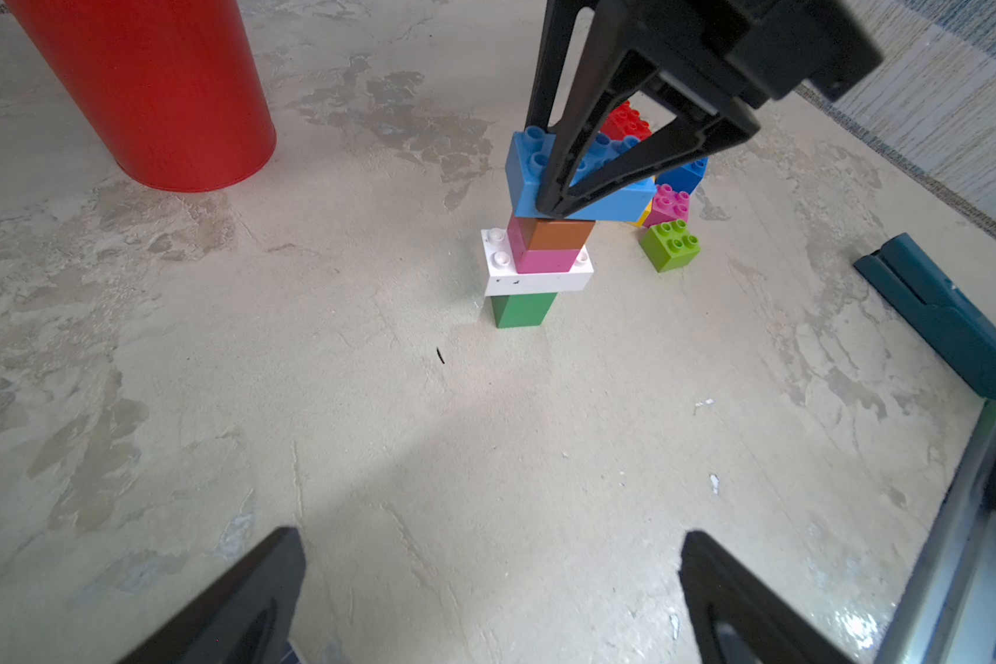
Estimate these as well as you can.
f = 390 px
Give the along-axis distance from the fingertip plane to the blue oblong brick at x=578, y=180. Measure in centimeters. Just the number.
11.5
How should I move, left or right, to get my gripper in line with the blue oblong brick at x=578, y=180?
right
